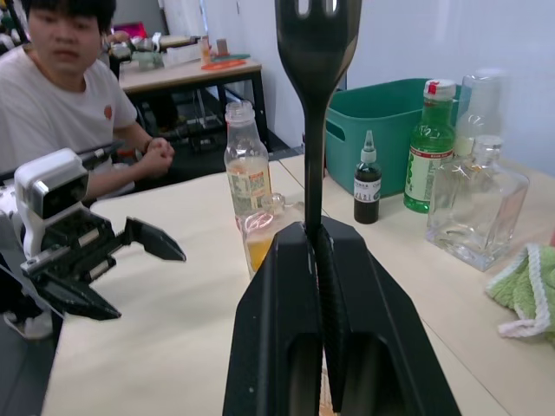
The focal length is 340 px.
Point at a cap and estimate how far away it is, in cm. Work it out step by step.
Position in the image: (438, 88)
Edges: (425, 89), (455, 89)
Span in pixels = 455 - 425 = 30 px
Actual span ≈ 3.9 cm
Distance = focal length * actual span / span in pixels = 340 * 3.9 / 30 = 44.2 cm
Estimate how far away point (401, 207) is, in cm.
56.0
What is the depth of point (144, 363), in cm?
35.4
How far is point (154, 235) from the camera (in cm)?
34.4
